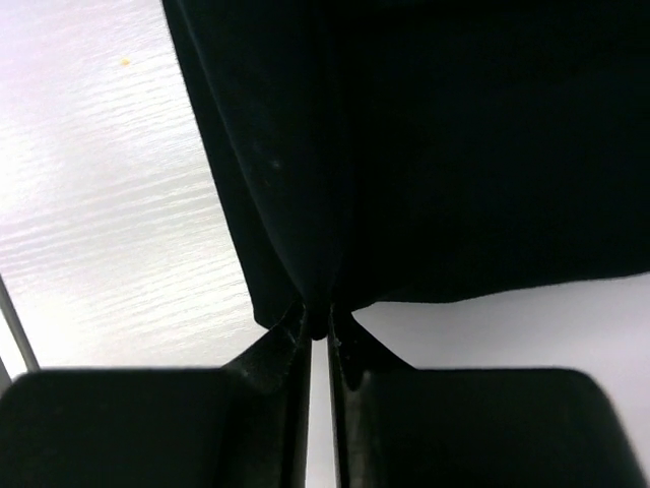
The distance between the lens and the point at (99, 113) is 158mm.
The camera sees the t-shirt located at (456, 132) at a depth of 154mm.
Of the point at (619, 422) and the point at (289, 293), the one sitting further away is the point at (289, 293).
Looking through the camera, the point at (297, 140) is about 153mm away.
